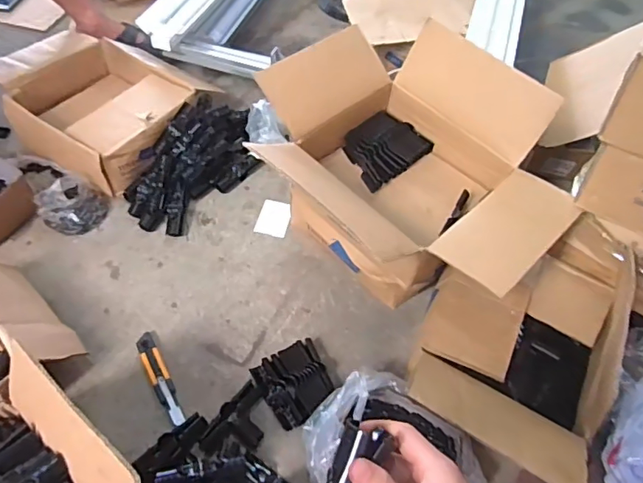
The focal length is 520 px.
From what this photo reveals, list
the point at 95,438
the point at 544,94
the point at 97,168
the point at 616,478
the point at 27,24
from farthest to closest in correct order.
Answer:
the point at 27,24 > the point at 97,168 > the point at 544,94 > the point at 616,478 > the point at 95,438

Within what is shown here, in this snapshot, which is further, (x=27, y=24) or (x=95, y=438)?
(x=27, y=24)

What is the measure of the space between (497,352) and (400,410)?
7.19 inches

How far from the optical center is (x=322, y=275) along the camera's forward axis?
3.535ft

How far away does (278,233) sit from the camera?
1.139 meters

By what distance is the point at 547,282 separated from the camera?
979 mm

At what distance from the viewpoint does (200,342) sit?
0.973 m

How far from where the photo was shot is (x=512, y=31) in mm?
1306

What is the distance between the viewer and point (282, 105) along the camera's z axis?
93.9 centimetres

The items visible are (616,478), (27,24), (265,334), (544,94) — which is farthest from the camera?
(27,24)

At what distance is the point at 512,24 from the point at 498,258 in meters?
0.809

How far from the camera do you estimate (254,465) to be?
0.839 metres

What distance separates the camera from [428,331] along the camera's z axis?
87.8cm

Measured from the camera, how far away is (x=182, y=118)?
1162 millimetres

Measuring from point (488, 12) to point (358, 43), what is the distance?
0.527 meters

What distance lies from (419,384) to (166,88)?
2.865ft

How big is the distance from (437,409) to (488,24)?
1.025 m

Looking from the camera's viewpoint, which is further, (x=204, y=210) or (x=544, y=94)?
(x=204, y=210)

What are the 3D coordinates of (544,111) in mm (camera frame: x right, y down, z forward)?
(382, -222, 899)

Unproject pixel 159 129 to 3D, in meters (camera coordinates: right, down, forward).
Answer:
(-0.353, -0.244, 1.147)

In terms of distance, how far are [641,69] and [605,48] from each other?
0.561m

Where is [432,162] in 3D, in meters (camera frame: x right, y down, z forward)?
(0.220, -0.156, 1.041)

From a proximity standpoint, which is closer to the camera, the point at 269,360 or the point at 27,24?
the point at 269,360
